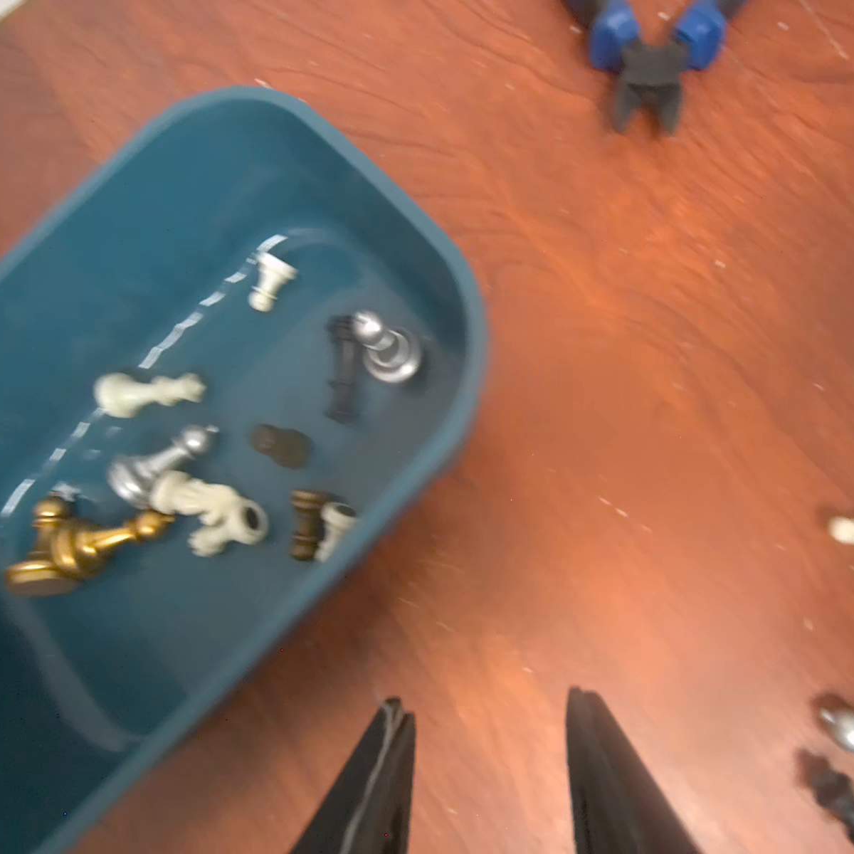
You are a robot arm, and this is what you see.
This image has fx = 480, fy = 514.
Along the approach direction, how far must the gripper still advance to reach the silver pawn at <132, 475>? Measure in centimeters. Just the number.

11.1

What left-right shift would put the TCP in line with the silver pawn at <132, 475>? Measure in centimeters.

left by 15.5

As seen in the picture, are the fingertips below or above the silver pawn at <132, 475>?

below

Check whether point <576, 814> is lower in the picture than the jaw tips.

yes

